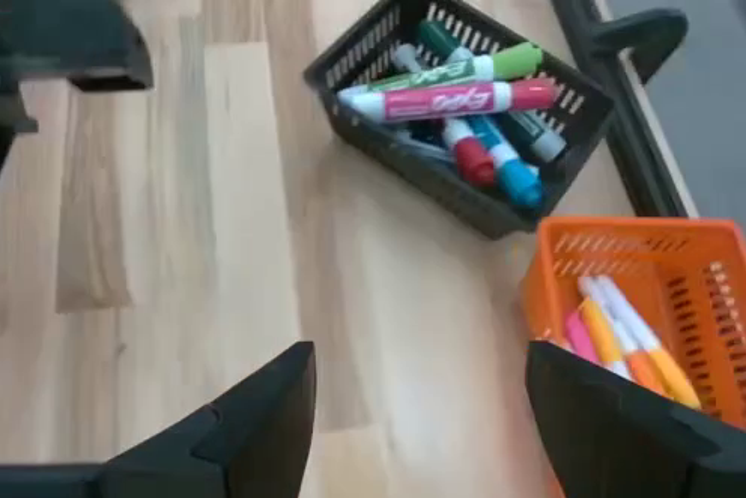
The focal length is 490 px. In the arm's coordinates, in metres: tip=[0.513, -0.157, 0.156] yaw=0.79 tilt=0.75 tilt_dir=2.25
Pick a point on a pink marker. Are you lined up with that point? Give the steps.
Pink marker: at (411, 104)
Going straight down, the gripper lands at: (364, 423)
Offset right in the picture ≈ 0.021 m
Offset up in the picture ≈ 0.170 m
Picture right, in the arm's axes = (cos(yaw), sin(yaw)) = (cos(0.79), sin(0.79)) = (0.704, 0.710)
Picture up, in the arm's axes = (-sin(yaw), cos(yaw)) = (-0.710, 0.704)
Move = offset right × picture right + offset up × picture up = 0.021 × (0.704, 0.710) + 0.170 × (-0.710, 0.704) = (-0.106, 0.135) m
New position = tip + move = (0.513, -0.157) + (-0.106, 0.135) = (0.407, -0.022) m
Distance to move = √((-0.106)² + 0.135²) = 0.172 m
Lined up (within 0.02 m)? 0.172 ≥ 0.02, so no
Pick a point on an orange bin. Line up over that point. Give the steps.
Orange bin: at (676, 261)
Going straight down, the gripper lands at: (364, 423)
Offset right in the picture ≈ 0.178 m
Offset up in the picture ≈ 0.089 m
Picture right, in the arm's axes = (cos(yaw), sin(yaw)) = (cos(0.79), sin(0.79)) = (0.704, 0.710)
Picture up, in the arm's axes = (-sin(yaw), cos(yaw)) = (-0.710, 0.704)
Move = offset right × picture right + offset up × picture up = 0.178 × (0.704, 0.710) + 0.089 × (-0.710, 0.704) = (0.062, 0.189) m
New position = tip + move = (0.513, -0.157) + (0.062, 0.189) = (0.575, 0.032) m
Distance to move = √(0.062² + 0.189²) = 0.199 m
Lined up already (within 0.02 m)? 0.199 ≥ 0.02, so no
